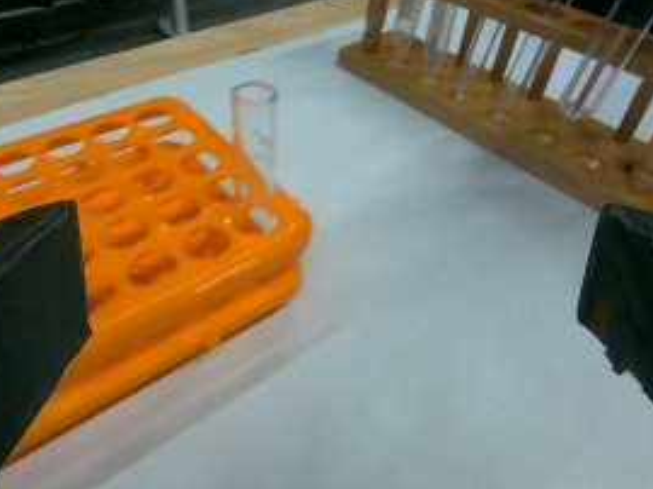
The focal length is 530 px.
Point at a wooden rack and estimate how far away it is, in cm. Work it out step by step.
Pixel: (608, 168)
Edge pixels: (509, 160), (559, 13)
Size in the image = √((559 − 509)² + (160 − 13)²) = 155 px
Actual size ≈ 8.7 cm
Depth = focal length × actual size ÷ size in the image = 530 × 8.7 ÷ 155 = 29.7 cm
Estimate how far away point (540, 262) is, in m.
0.263
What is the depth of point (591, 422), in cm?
20.1
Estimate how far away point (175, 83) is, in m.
0.383
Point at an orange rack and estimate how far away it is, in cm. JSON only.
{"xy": [192, 272], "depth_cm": 18.7}
